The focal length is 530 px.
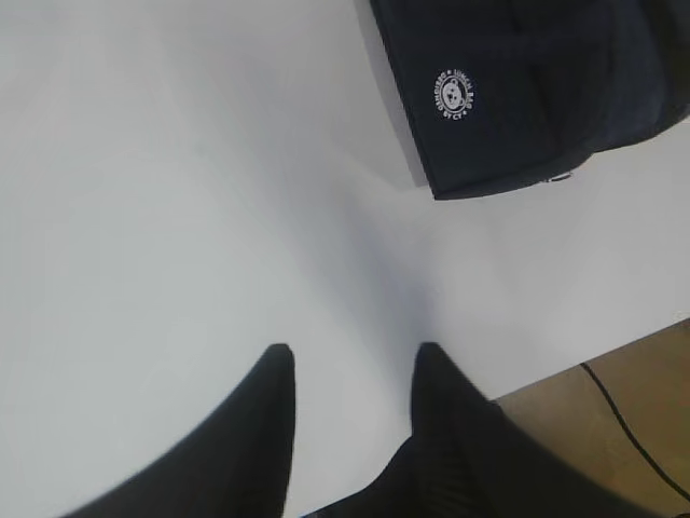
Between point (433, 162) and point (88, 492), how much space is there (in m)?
0.352

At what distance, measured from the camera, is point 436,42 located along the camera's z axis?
0.372 meters

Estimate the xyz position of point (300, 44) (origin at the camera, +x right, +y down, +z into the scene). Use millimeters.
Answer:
(-36, -159, 432)

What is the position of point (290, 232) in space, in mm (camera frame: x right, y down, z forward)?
(-44, -7, 423)

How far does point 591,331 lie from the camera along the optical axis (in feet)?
1.576

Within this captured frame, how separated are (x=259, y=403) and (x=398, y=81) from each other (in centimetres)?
37.5

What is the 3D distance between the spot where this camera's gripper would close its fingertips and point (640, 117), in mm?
265

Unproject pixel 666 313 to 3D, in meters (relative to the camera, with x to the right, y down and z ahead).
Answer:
(0.300, 0.067, 0.499)

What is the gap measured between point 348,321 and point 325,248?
0.203ft

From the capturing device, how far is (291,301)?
1.381 feet

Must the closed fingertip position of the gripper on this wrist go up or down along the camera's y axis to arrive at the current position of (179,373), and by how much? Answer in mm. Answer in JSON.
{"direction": "down", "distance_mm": 68}

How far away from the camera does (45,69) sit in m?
0.389

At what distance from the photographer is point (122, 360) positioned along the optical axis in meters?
0.391

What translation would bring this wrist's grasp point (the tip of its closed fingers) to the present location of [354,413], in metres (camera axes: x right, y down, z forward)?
(0.005, 0.107, 0.308)

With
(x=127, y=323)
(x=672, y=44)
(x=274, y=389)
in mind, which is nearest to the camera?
(x=274, y=389)

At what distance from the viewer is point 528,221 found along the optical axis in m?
0.471

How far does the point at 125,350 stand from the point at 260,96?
0.218 meters

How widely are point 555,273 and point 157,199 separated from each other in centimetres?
34.2

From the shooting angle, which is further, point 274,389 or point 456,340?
point 456,340

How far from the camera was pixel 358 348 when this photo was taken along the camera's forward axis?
1.416 ft

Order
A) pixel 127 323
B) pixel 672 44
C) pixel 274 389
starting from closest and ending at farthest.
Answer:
pixel 274 389 < pixel 672 44 < pixel 127 323

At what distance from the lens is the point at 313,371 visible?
422 mm

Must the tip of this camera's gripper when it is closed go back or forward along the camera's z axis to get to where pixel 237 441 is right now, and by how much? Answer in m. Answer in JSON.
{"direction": "back", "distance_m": 0.041}

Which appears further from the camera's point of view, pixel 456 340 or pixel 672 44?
pixel 456 340

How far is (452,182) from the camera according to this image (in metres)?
0.414

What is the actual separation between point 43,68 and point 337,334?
295mm

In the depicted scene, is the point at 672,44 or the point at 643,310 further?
the point at 643,310
